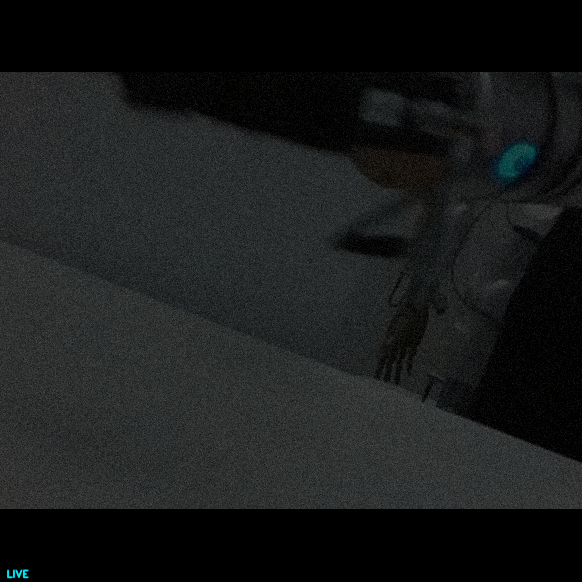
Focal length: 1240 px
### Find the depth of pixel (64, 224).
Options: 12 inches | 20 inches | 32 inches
32 inches

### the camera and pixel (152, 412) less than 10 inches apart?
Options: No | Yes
No

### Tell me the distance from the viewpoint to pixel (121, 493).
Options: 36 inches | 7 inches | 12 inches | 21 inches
21 inches

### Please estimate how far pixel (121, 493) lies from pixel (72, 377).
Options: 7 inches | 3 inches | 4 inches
4 inches

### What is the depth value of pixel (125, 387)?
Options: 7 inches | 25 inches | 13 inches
25 inches

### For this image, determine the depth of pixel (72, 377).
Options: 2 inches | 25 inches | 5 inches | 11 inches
25 inches

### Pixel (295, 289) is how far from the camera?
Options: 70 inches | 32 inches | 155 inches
32 inches

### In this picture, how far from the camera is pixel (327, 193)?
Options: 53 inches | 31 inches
31 inches

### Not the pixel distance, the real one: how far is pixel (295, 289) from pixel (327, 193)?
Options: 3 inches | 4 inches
3 inches

